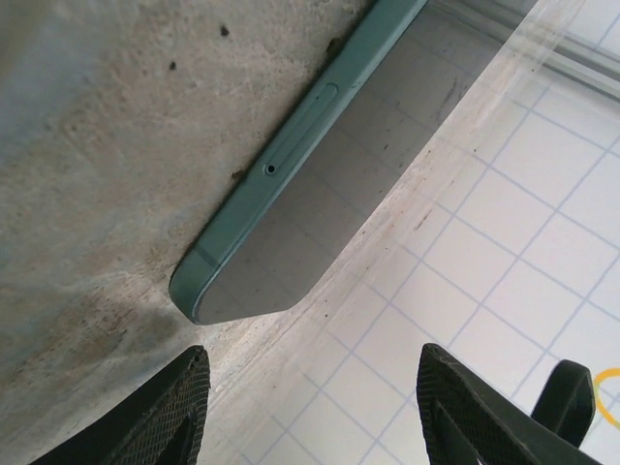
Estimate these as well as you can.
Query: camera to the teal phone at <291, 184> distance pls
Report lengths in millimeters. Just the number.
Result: 69
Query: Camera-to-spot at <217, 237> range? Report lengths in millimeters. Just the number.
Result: 69
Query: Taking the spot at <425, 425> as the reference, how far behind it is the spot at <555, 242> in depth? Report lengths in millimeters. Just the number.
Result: 357
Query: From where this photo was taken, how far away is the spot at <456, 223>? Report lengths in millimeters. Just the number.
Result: 477
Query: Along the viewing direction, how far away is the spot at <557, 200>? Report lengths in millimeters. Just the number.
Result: 452
